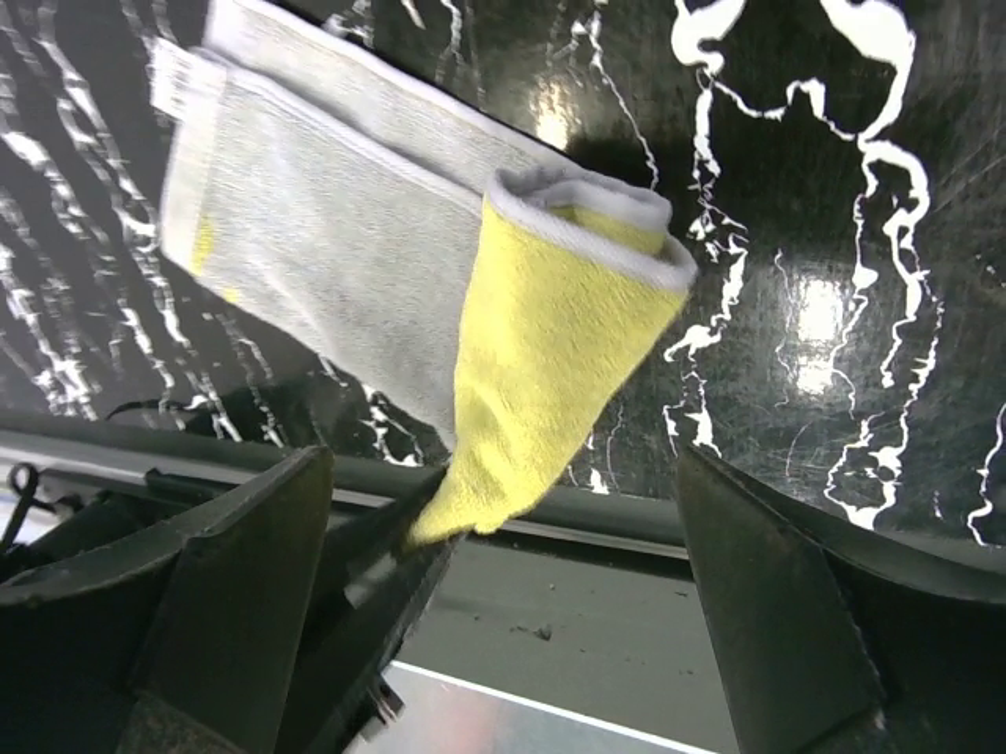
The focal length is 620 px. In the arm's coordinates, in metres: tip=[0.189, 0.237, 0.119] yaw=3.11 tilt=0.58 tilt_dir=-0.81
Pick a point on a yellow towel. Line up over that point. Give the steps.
Yellow towel: pixel (582, 278)
Where the gripper would land: (561, 391)
Error right in the picture ≈ 0.004 m
Error up in the picture ≈ 0.034 m
Picture right, in the arm's axes = (cos(yaw), sin(yaw)) = (cos(3.11), sin(3.11)) = (-1.000, 0.032)
Picture up, in the arm's axes = (-sin(yaw), cos(yaw)) = (-0.032, -1.000)
Move = error right · picture right + error up · picture up = 0.004 · (-1.000, 0.032) + 0.034 · (-0.032, -1.000) = (-0.005, -0.034) m
Target = tip + move = (0.189, 0.237) + (-0.005, -0.034) = (0.184, 0.203) m
Distance to move = √((-0.005)² + (-0.034)²) = 0.034 m
Lined up to begin with (within 0.02 m)? 0.034 ≥ 0.02, so no
